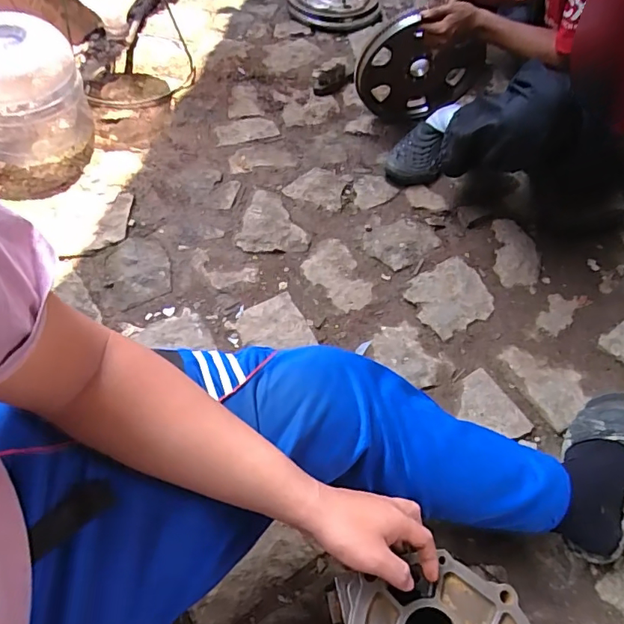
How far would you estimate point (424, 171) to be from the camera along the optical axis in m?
1.210

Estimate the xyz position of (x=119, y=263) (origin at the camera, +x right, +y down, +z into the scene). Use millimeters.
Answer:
(-405, -102, 1058)

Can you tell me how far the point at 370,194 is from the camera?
1210 millimetres

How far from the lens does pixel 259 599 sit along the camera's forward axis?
735mm

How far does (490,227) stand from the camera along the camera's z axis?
45.19 inches

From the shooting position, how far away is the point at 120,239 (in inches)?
42.62

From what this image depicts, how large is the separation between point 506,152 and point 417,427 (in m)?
0.587

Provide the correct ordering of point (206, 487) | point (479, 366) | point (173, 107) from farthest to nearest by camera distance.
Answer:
point (173, 107)
point (479, 366)
point (206, 487)

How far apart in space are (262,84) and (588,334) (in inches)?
42.75

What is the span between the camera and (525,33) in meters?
0.987

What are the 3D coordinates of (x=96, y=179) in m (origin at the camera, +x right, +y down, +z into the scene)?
(-0.499, -0.306, 1.164)

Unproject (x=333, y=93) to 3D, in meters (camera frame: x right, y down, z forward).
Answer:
(0.062, -0.628, 1.435)

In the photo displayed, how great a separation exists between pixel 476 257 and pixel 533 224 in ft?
0.646

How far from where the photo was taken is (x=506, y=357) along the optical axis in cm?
97.3

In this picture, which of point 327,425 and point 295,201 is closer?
point 327,425

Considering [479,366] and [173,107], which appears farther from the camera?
[173,107]

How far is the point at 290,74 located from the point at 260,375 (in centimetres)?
117.5

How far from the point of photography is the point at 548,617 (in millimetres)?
738

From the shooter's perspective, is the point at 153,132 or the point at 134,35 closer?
the point at 153,132

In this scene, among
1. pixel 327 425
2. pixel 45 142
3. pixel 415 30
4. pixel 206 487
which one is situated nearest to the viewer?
pixel 206 487

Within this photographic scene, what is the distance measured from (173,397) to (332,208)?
82.3cm

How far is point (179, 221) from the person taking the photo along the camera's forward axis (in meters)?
1.137

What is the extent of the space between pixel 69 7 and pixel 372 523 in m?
1.653
